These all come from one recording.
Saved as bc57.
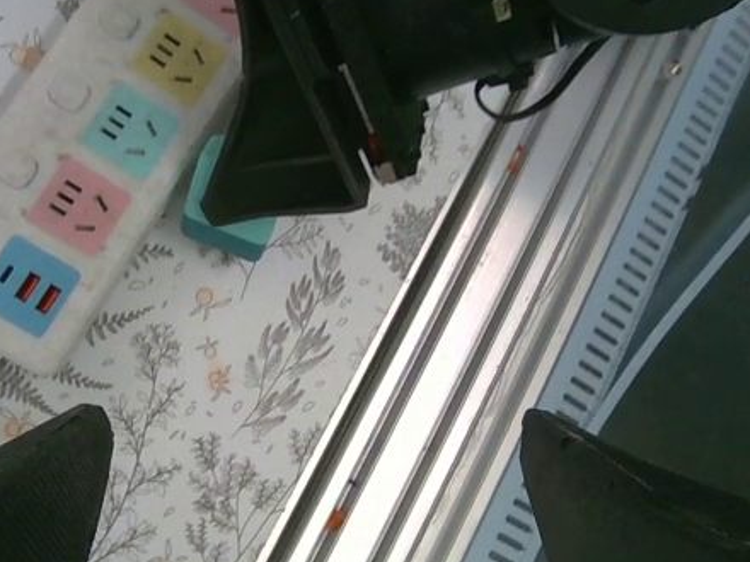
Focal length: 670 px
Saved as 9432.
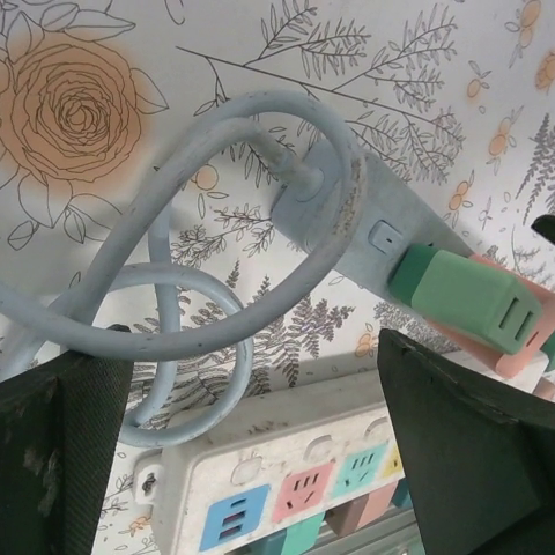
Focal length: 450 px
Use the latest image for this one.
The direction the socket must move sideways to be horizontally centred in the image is left.
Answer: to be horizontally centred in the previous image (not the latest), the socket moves right.
